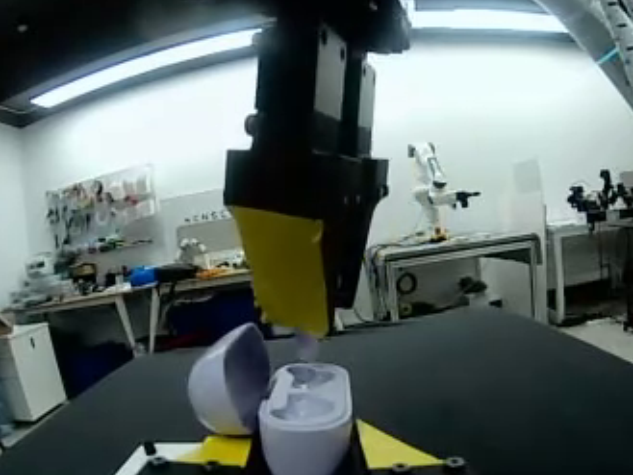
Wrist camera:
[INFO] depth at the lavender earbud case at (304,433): 0.090 m.
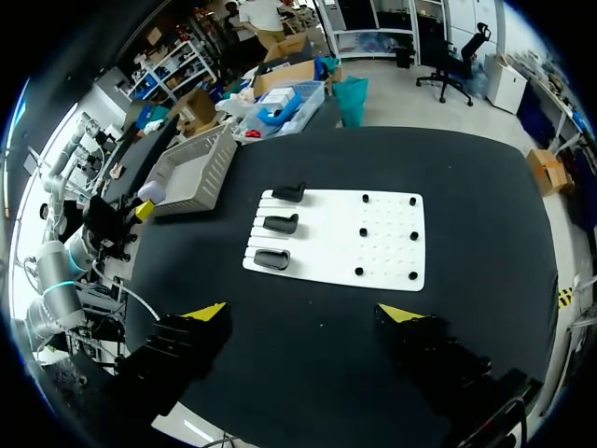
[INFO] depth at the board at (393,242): 0.275 m.
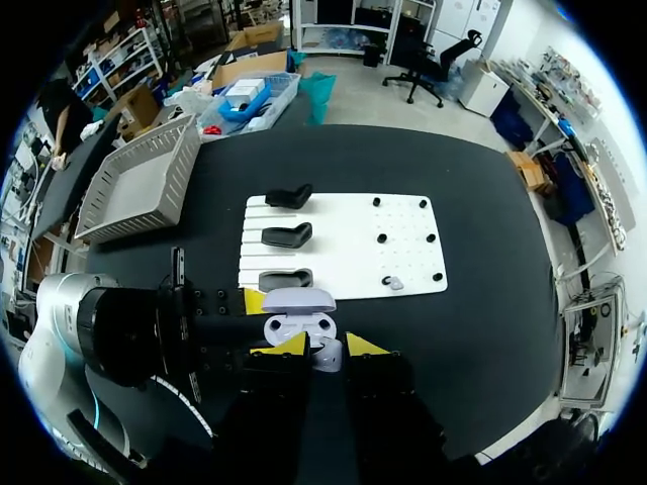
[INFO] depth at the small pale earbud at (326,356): 0.107 m.
